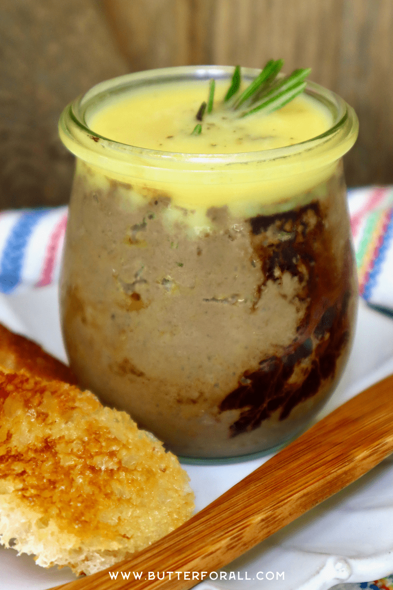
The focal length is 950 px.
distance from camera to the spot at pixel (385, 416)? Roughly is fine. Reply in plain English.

Close to 9in.

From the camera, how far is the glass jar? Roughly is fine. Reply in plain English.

Maybe 8in.

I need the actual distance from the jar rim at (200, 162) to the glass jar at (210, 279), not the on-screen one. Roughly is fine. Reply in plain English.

I get 1in.

